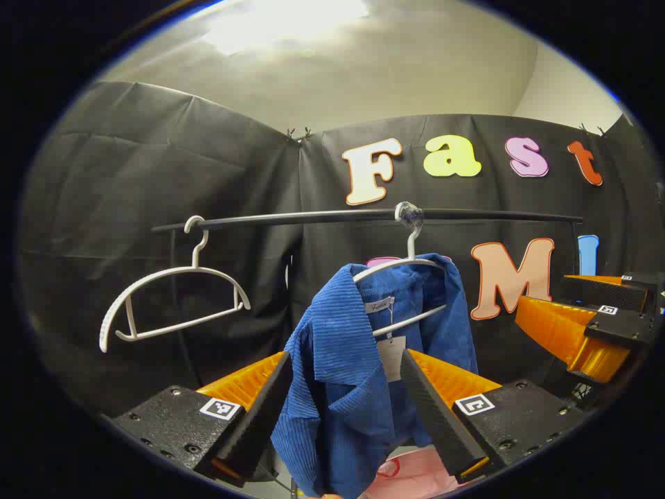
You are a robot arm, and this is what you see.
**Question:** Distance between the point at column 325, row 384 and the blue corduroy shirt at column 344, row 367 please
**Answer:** 3 cm

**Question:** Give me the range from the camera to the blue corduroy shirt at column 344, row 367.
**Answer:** 17 cm

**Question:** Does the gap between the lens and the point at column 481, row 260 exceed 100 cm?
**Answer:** no

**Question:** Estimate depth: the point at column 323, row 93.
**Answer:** 105 cm

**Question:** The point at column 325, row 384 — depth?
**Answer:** 17 cm

